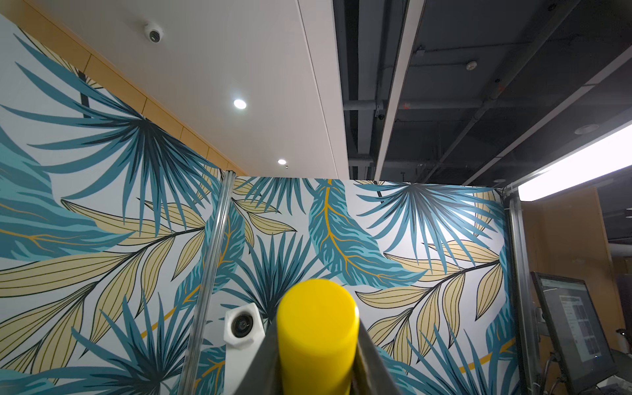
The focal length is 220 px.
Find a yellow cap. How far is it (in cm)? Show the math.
Position in the image: (317, 316)
Edge pixels: (278, 337), (357, 337)
Size in the image = 357 - 278 = 79 px
Physical size ≈ 2.4 cm
Depth = focal length × physical size / size in the image = 220 × 2.4 / 79 = 6.7 cm
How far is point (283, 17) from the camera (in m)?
1.489
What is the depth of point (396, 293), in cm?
71.9
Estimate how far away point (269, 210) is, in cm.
87.2
